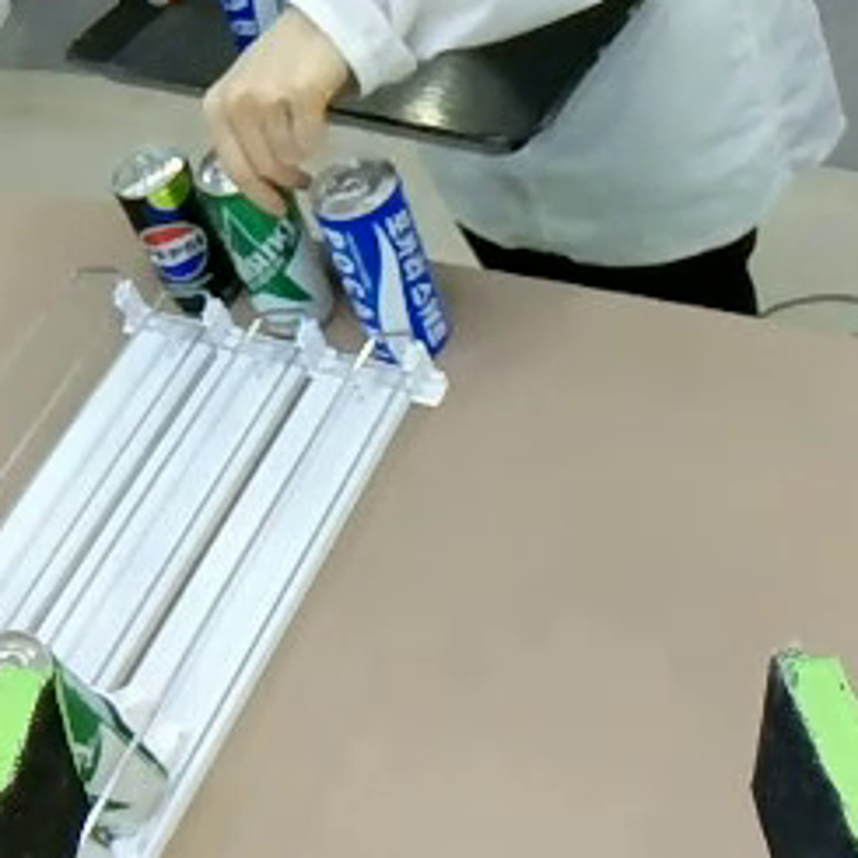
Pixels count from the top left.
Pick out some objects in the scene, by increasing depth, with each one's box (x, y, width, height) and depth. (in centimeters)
- blue beverage can: [312, 161, 140, 196], 69.3 cm
- black beverage can: [112, 147, 130, 168], 77.2 cm

